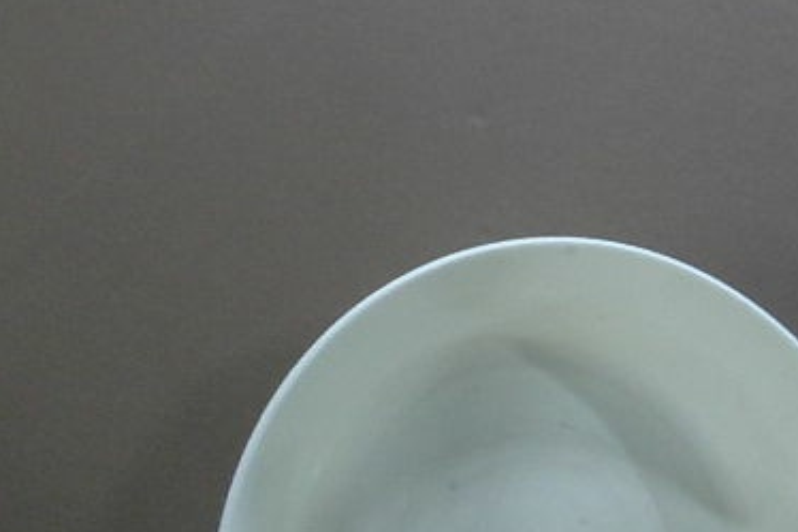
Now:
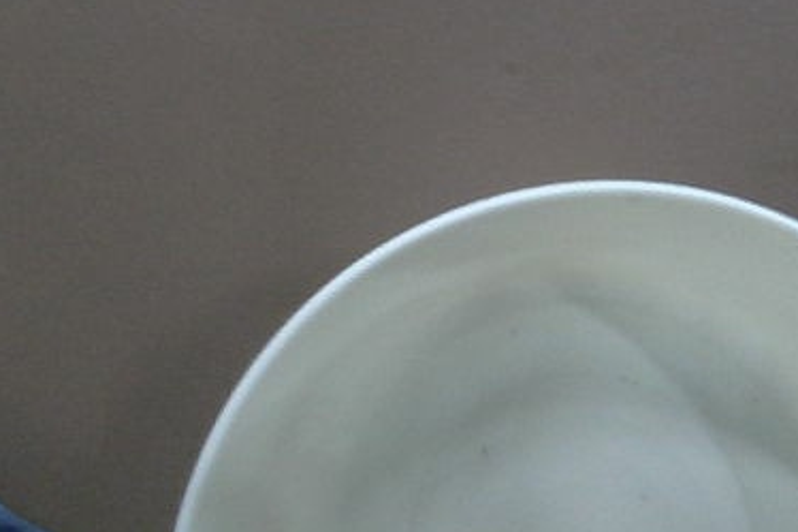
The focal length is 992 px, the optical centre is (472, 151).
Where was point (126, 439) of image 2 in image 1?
[149, 524]
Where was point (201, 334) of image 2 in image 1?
[220, 435]
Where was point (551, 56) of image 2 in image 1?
[515, 222]
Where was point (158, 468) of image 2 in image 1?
out of view
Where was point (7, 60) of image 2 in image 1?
[81, 204]
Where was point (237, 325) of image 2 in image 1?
[252, 429]
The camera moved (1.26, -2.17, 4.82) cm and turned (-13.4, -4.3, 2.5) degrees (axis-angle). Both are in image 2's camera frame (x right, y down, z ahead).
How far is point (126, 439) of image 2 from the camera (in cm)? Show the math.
In image 1: (149, 524)
Lens distortion: small
With the camera's turn undone = (149, 524) rotated by (13.4, 4.3, -2.5) degrees = (256, 283)
Parallax in y = 283 - 439 = -156 px
Pixels from centre = 283 - 151 = 132 px
Depth = (focal length · move down - pixels from centre · move ahead) / parallax = (992 · (-2.17) - 132 · 4.82) / (-156) = (-2152.64 - 636.24) / (-156) = -2788.88 / (-156) = 17.9 cm
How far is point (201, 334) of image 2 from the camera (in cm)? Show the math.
In image 1: (220, 435)
Lens distortion: small
With the camera's turn undone = (220, 435) rotated by (13.4, 4.3, -2.5) degrees = (313, 202)
Parallax in y = 202 - 334 = -132 px
Pixels from centre = 202 - 151 = 51 px
Depth = (focal length · move down - pixels from centre · move ahead) / parallax = (992 · (-2.17) - 51 · 4.82) / (-132) = (-2152.64 - 245.82) / (-132) = -2398.46 / (-132) = 18.2 cm
